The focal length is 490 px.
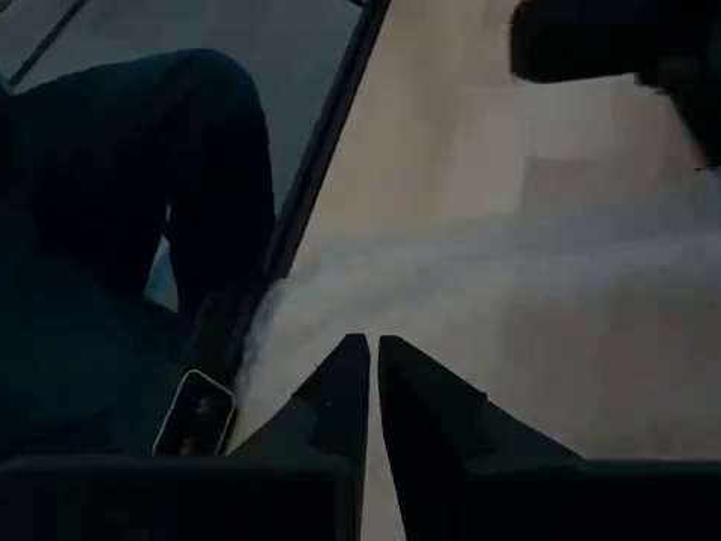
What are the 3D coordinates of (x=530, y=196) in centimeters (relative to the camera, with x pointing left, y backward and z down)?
(-9.4, -27.8, -4.1)

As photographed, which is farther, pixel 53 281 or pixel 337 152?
pixel 53 281

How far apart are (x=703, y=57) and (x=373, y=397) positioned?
135mm

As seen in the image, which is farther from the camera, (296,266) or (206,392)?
(296,266)

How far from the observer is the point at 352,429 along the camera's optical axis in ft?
0.210

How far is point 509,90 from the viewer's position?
324mm

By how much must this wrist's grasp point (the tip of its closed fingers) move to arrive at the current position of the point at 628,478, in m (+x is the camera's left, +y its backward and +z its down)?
(-0.016, 0.074, -0.004)

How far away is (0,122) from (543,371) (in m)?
0.604

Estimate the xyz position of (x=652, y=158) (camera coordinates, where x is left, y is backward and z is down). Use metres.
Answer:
(-0.157, -0.273, -0.060)

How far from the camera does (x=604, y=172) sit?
27.6cm

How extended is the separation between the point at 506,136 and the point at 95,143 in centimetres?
45.1

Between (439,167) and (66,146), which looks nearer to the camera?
(439,167)

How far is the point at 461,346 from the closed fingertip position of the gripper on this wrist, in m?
0.140

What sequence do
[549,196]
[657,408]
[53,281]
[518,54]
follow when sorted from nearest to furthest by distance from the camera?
1. [518,54]
2. [657,408]
3. [549,196]
4. [53,281]

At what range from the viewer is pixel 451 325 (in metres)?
0.247

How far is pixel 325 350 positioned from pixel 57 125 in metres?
0.471

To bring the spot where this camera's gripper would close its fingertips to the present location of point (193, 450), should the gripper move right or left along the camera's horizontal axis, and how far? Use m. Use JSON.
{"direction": "left", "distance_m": 0.077}

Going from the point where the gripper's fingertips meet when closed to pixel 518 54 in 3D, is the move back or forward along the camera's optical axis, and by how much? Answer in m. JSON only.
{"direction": "forward", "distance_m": 0.039}

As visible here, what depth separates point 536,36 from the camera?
142 millimetres

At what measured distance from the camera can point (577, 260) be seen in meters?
0.251

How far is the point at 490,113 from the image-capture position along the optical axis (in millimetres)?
317

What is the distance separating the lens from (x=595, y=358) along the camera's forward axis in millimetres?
225

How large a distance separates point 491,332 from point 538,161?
0.112 metres

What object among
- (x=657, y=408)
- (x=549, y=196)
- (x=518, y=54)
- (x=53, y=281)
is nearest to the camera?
(x=518, y=54)

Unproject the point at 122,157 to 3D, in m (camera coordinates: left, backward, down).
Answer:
(0.273, -0.536, -0.130)

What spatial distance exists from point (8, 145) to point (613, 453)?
61.4 centimetres

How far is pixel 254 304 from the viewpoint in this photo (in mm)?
278
